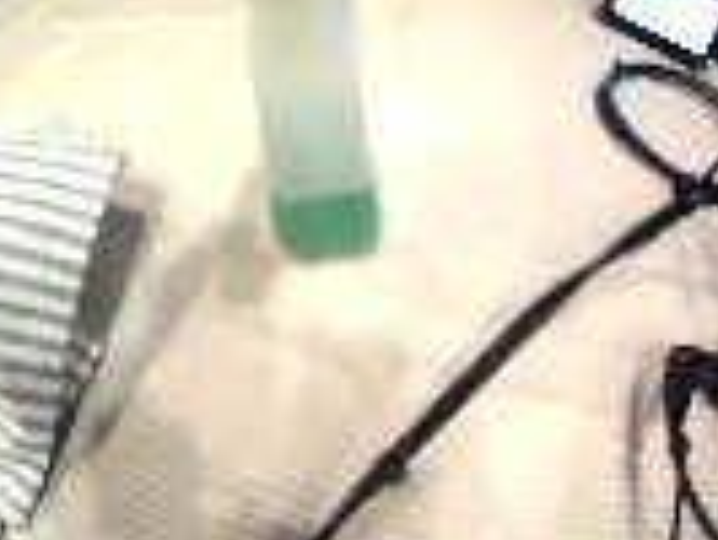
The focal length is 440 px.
delta depth the point at [558, 56] vs the point at [348, 278], in cm?
9.3
Looking at this photo, what's the depth of the point at [558, 132], in cm?
26.7
Give me the depth of the point at [450, 137]. Give it in cm.
26.9
Estimate depth: the point at [650, 353]. Give it in cm.
18.6
Quick one: the point at [170, 164] nearer the lens than the point at [618, 402]? (yes/no)
no
Estimate the real-world distance between the point at [170, 164] and the point at [650, 353]. Give it in cm.
29.8
